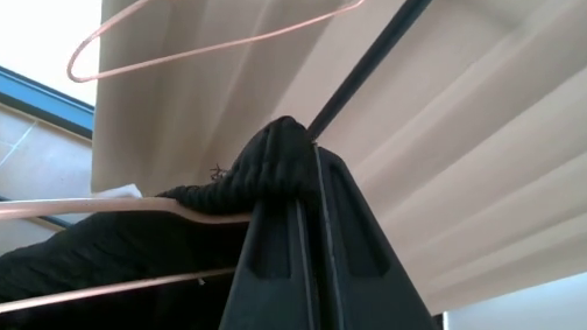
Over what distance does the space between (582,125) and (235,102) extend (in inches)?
27.36

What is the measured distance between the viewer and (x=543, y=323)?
109.1cm

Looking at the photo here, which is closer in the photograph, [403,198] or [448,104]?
[448,104]

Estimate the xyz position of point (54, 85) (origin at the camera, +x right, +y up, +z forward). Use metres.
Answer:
(-0.833, 0.276, 1.253)

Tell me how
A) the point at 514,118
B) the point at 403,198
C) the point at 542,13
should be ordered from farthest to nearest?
the point at 403,198, the point at 514,118, the point at 542,13

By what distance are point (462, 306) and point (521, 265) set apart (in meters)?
0.33

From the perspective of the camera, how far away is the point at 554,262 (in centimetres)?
106.9

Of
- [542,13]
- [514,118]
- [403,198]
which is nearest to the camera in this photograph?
[542,13]

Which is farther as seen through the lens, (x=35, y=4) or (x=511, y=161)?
(x=35, y=4)

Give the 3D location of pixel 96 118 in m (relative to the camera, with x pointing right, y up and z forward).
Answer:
(-0.491, 0.116, 0.903)

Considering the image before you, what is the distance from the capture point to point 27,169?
1.12 m

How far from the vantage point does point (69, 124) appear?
4.077 feet

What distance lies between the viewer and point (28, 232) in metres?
1.01

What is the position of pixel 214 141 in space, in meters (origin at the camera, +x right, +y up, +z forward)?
(-0.215, 0.063, 1.002)

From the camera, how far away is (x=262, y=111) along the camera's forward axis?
0.82 m

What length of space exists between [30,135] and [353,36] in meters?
1.12

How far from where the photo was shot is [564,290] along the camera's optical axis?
1087 mm

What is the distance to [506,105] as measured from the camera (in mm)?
707

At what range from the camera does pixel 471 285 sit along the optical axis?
1.25 metres

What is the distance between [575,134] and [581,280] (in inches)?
22.52

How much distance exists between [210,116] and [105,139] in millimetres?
303

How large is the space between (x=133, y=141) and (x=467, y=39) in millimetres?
850

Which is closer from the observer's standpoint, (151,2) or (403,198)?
(151,2)
